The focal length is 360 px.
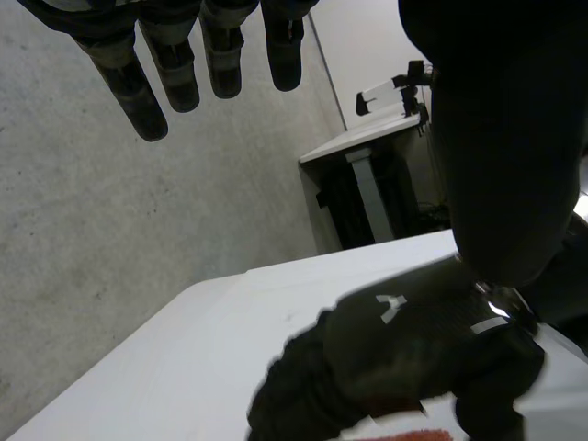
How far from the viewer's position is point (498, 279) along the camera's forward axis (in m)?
0.13

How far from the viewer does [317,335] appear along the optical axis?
0.662ft

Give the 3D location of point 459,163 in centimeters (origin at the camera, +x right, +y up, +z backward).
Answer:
(5.5, 2.0, -11.9)

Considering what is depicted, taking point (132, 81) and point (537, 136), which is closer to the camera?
point (537, 136)

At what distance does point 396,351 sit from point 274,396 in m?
0.07

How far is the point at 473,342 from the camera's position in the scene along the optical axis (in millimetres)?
148

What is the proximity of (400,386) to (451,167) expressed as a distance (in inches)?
3.71

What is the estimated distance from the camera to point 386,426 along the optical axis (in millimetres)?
309

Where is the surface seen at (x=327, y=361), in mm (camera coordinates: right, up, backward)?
(16, -68, -178)

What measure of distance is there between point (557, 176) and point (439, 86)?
46 mm

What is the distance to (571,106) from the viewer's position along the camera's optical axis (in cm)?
9.9

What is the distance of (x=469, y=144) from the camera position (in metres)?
0.12

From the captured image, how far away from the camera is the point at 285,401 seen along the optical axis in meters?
0.18

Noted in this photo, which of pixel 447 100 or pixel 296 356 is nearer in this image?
pixel 447 100

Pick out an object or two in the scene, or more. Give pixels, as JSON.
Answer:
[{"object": "desk", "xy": [367, 138]}]

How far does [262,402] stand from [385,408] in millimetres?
69

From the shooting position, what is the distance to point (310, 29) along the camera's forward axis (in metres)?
1.94
